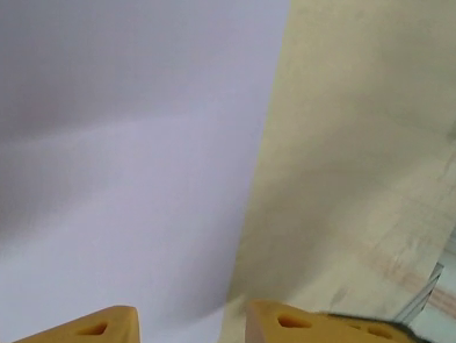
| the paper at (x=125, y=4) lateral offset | 1.4 cm to the left. |
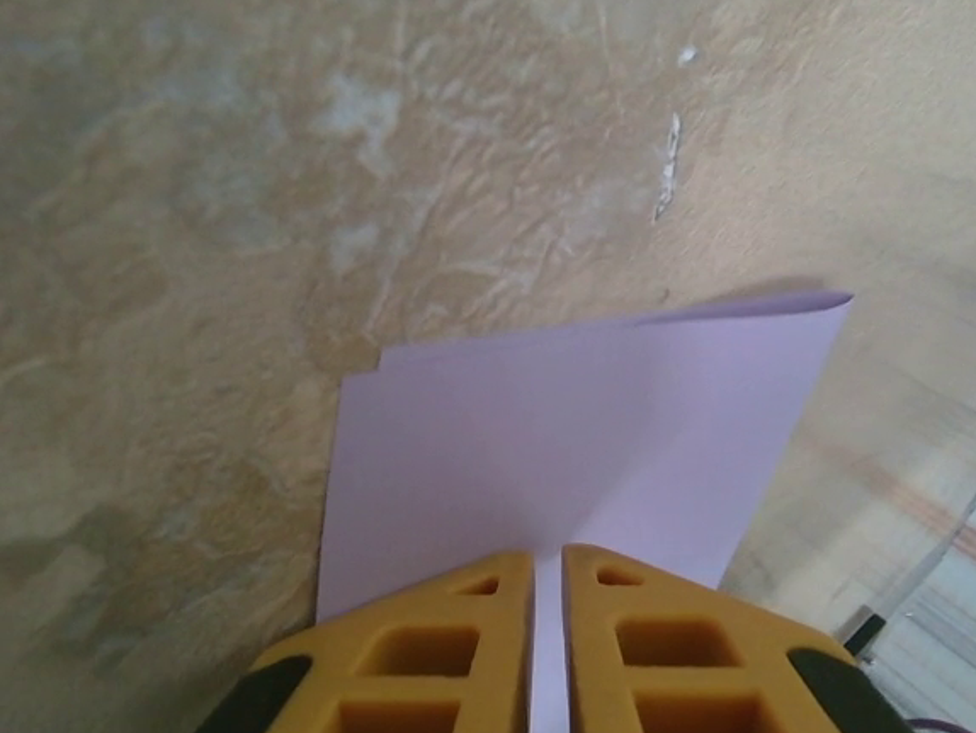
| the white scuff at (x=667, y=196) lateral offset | 1.4 cm to the right. |
